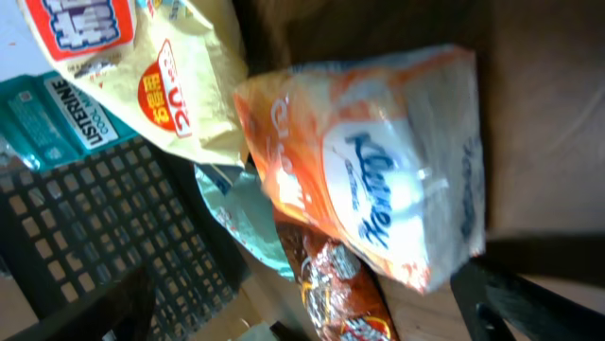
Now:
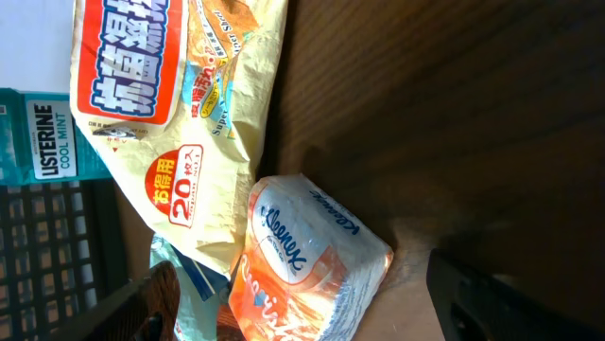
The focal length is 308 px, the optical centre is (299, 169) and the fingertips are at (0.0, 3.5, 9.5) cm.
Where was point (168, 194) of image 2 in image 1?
[166, 110]
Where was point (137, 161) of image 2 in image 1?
[125, 88]
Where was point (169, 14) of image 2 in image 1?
out of view
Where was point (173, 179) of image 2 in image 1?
[164, 93]
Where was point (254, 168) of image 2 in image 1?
[232, 44]
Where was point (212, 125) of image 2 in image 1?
[167, 11]
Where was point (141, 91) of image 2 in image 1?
[97, 15]
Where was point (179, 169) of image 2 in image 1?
[165, 80]
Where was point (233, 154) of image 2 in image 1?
[195, 29]
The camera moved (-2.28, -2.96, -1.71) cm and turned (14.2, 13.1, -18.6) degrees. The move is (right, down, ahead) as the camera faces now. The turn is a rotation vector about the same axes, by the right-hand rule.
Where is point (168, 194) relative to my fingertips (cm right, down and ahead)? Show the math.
Same point in image 1: (166, 110)
Lens distortion: small
With the camera's turn undone = (166, 110) rotated by (-14.2, -13.1, 18.6) degrees = (97, 129)
Disparity in x = 97 - 168 = -71 px
Pixels from centre = 97 - 299 = -202 px
Depth = (focal length · move right - pixels from centre · move ahead) / disparity = (308 · (-2.28) - (-202) · (-1.71)) / (-71) = (-702.24 - 345.42) / (-71) = -1047.66 / (-71) = 14.8 cm
Right of the camera = (x - centre x) · depth / focal length = (168 - 299) · 14.8 / 308 = -6.3 cm
Down from the camera = (y - centre y) · depth / focal length = (194 - 169) · 14.8 / 308 = 1.2 cm
Offset = (right, down, depth) - fingertips = (-6.3, 1.2, 14.8) - (0.0, 3.5, 9.5) = (-6.3, -2.3, 5.3) cm
Would closing now pinch that exact spot? no
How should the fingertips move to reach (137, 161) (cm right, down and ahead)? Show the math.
Same point in image 1: (125, 88)
Lens distortion: small
With the camera's turn undone = (125, 88) rotated by (-14.2, -13.1, 18.6) degrees = (61, 91)
Disparity in x = 61 - 137 = -76 px
Pixels from centre = 61 - 299 = -238 px
Depth = (focal length · move right - pixels from centre · move ahead) / disparity = (308 · (-2.28) - (-238) · (-1.71)) / (-76) = (-702.24 - 406.98) / (-76) = -1109.22 / (-76) = 14.6 cm
Right of the camera = (x - centre x) · depth / focal length = (137 - 299) · 14.6 / 308 = -7.7 cm
Down from the camera = (y - centre y) · depth / focal length = (161 - 169) · 14.6 / 308 = -0.4 cm
Offset = (right, down, depth) - fingertips = (-7.7, -0.4, 14.6) - (0.0, 3.5, 9.5) = (-7.7, -3.9, 5.1) cm
Would closing now pinch that exact spot? no
